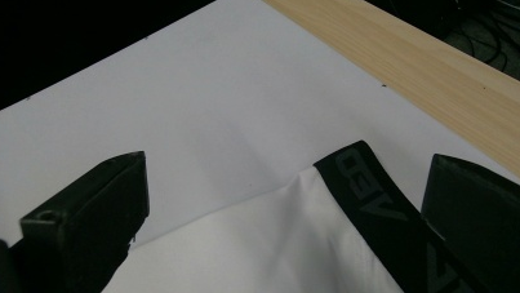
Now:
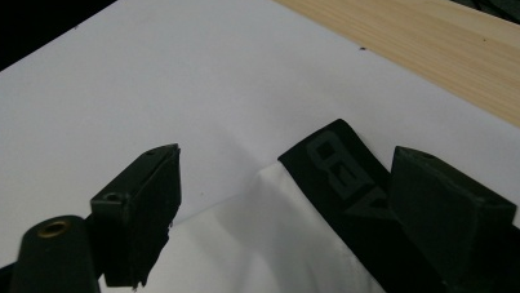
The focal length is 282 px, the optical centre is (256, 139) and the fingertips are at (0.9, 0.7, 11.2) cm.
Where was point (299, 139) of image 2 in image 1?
[330, 152]
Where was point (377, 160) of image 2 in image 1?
[387, 174]
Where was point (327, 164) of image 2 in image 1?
[349, 173]
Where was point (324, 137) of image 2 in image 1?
[349, 152]
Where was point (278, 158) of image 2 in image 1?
[313, 164]
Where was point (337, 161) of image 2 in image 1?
[357, 171]
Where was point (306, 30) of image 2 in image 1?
[339, 64]
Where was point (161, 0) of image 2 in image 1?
[220, 23]
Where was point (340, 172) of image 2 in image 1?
[358, 179]
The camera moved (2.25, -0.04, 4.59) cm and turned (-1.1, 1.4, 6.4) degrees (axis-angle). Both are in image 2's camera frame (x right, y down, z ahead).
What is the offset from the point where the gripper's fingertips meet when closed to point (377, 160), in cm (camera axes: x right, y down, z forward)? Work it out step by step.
Match in image 1: (387, 174)
Lens distortion: small
With the camera's turn undone = (387, 174) rotated by (1.1, -1.4, -6.4) degrees = (381, 154)
Shift in y = 154 − 160 = -6 px, too small to triangulate
Depth by eye ≈ 12.6 cm
Right of the camera = (x − centre x) × depth / focal length = (377 − 256) × 12.6 / 282 = 5.4 cm
Down from the camera = (y − centre y) × depth / focal length = (160 − 139) × 12.6 / 282 = 0.9 cm
Offset = (right, down, depth) − fingertips = (5.4, 0.9, 12.6) − (0.9, 0.7, 11.2) = (4.5, 0.2, 1.4) cm
Between the fingers? maybe
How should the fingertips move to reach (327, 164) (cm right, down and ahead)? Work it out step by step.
Match in image 1: (349, 173)
Lens distortion: small
With the camera's turn undone = (349, 173) rotated by (1.1, -1.4, -6.4) degrees = (344, 157)
Shift in x = 344 − 327 = 17 px
Pixels from centre = 344 − 256 = 88 px
Depth = (focal length × move right − pixels from centre × move ahead) / shift = (282 × 2.25 − 88 × 4.59) / 17 = (634.5 − 403.92) / 17 = 230.58 / 17 = 13.6 cm
Right of the camera = (x − centre x) × depth / focal length = (327 − 256) × 13.6 / 282 = 3.4 cm
Down from the camera = (y − centre y) × depth / focal length = (164 − 139) × 13.6 / 282 = 1.2 cm
Offset = (right, down, depth) − fingertips = (3.4, 1.2, 13.6) − (0.9, 0.7, 11.2) = (2.5, 0.5, 2.4) cm
Between the fingers? no
